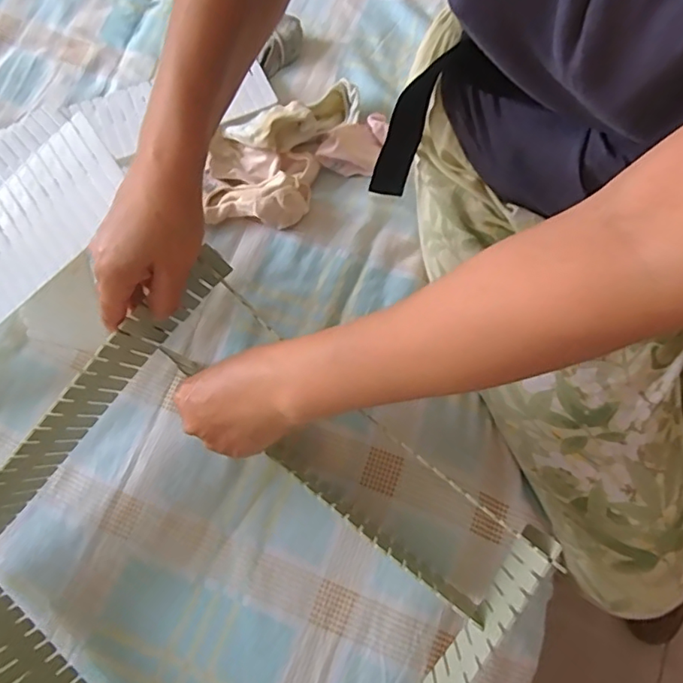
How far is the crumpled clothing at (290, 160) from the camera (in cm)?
53.2
